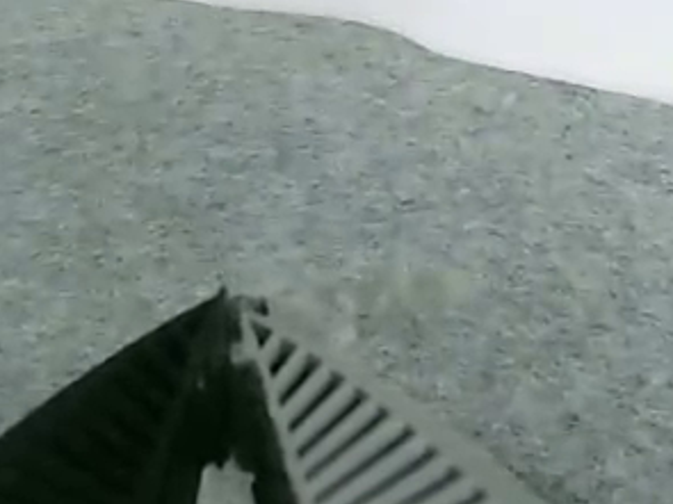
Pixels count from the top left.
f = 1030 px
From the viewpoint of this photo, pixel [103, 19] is 17 in away.
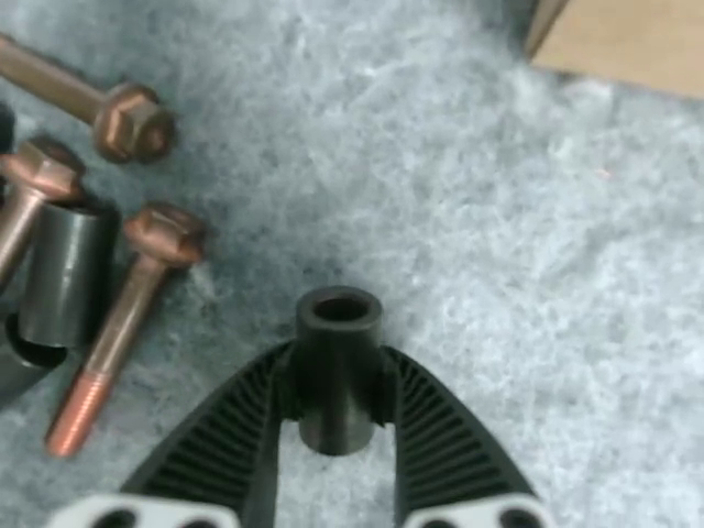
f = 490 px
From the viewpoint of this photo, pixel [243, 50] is 5 in away.
